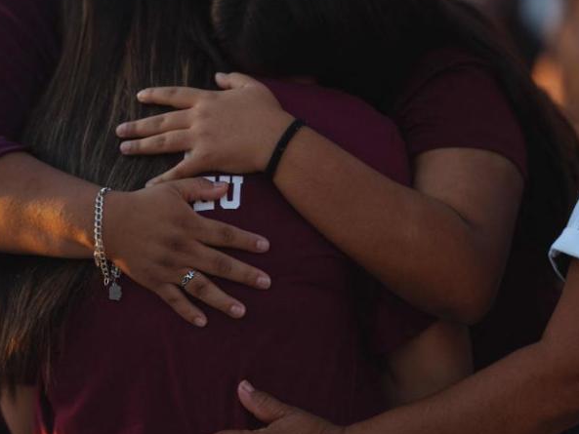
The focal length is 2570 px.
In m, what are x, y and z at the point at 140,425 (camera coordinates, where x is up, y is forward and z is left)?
(-0.28, 3.43, 0.20)

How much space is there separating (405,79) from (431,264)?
1.55 ft

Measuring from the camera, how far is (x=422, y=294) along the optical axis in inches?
140

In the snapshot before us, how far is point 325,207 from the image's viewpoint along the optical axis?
11.2ft

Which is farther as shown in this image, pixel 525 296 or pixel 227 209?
pixel 525 296

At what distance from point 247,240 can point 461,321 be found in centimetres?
42

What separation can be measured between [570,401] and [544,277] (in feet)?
3.36

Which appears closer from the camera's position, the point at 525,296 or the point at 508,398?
the point at 508,398

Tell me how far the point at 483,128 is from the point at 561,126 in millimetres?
567

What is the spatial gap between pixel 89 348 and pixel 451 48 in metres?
0.83

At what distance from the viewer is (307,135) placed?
11.4ft

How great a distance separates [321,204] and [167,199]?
0.68ft

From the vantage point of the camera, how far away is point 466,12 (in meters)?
4.30

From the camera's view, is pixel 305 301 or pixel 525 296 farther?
pixel 525 296

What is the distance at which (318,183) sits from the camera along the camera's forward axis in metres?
3.42

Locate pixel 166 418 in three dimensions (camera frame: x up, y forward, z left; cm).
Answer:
(-27, 343, 16)

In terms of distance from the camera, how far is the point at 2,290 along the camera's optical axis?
3759 millimetres

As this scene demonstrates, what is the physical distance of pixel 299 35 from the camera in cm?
355

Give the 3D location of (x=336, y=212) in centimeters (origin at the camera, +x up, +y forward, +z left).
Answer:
(1, 343, -6)

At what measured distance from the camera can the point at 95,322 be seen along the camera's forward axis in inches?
138

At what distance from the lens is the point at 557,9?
1037cm
